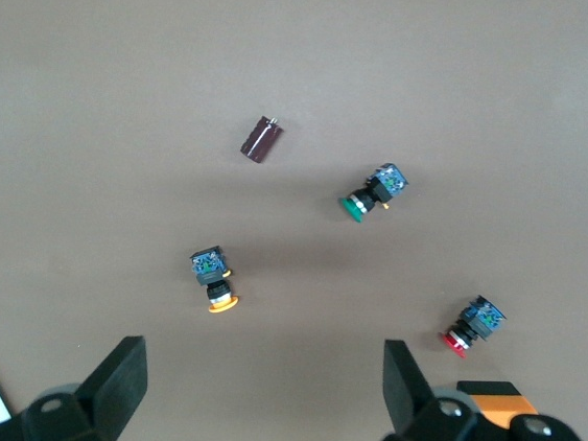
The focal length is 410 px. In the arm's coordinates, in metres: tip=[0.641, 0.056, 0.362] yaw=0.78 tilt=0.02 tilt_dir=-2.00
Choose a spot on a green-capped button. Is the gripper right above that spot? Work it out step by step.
Green-capped button: at (371, 193)
Going straight down, the gripper lands at: (290, 211)
Offset right in the image ≈ 0.099 m
Offset up in the image ≈ 0.025 m
Image right, in the arm's axes = (cos(yaw), sin(yaw)) = (cos(0.78), sin(0.78)) = (0.711, 0.703)
Image up, in the arm's axes = (-sin(yaw), cos(yaw)) = (-0.703, 0.711)
Move = offset right × image right + offset up × image up = 0.099 × (0.711, 0.703) + 0.025 × (-0.703, 0.711) = (0.053, 0.087) m
Target = tip + move = (0.641, 0.056) + (0.053, 0.087) = (0.694, 0.143) m
Distance to move = √(0.053² + 0.087²) = 0.102 m
Lined up (within 0.02 m)? 0.102 ≥ 0.02, so no
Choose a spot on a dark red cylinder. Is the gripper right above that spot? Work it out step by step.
Dark red cylinder: at (261, 141)
Going straight down, the gripper lands at: (290, 211)
Offset right in the image ≈ -0.032 m
Offset up in the image ≈ 0.090 m
Image right, in the arm's axes = (cos(yaw), sin(yaw)) = (cos(0.78), sin(0.78)) = (0.711, 0.703)
Image up, in the arm's axes = (-sin(yaw), cos(yaw)) = (-0.703, 0.711)
Move = offset right × image right + offset up × image up = -0.032 × (0.711, 0.703) + 0.090 × (-0.703, 0.711) = (-0.086, 0.041) m
Target = tip + move = (0.641, 0.056) + (-0.086, 0.041) = (0.555, 0.097) m
Distance to move = √((-0.086)² + 0.041²) = 0.095 m
Lined up (within 0.02 m)? 0.095 ≥ 0.02, so no
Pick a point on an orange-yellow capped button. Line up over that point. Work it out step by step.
Orange-yellow capped button: at (215, 285)
Going straight down, the gripper lands at: (290, 211)
Offset right in the image ≈ -0.096 m
Offset up in the image ≈ -0.090 m
Image right, in the arm's axes = (cos(yaw), sin(yaw)) = (cos(0.78), sin(0.78)) = (0.711, 0.703)
Image up, in the arm's axes = (-sin(yaw), cos(yaw)) = (-0.703, 0.711)
Move = offset right × image right + offset up × image up = -0.096 × (0.711, 0.703) + (-0.090) × (-0.703, 0.711) = (-0.005, -0.131) m
Target = tip + move = (0.641, 0.056) + (-0.005, -0.131) = (0.636, -0.075) m
Distance to move = √((-0.005)² + (-0.131)²) = 0.131 m
Lined up to begin with (within 0.02 m)? 0.131 ≥ 0.02, so no
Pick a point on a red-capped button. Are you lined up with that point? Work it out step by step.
Red-capped button: at (473, 325)
Going straight down, the gripper lands at: (290, 211)
Offset right in the image ≈ 0.233 m
Offset up in the image ≈ -0.147 m
Image right, in the arm's axes = (cos(yaw), sin(yaw)) = (cos(0.78), sin(0.78)) = (0.711, 0.703)
Image up, in the arm's axes = (-sin(yaw), cos(yaw)) = (-0.703, 0.711)
Move = offset right × image right + offset up × image up = 0.233 × (0.711, 0.703) + (-0.147) × (-0.703, 0.711) = (0.269, 0.059) m
Target = tip + move = (0.641, 0.056) + (0.269, 0.059) = (0.910, 0.115) m
Distance to move = √(0.269² + 0.059²) = 0.275 m
Lined up (within 0.02 m)? 0.275 ≥ 0.02, so no
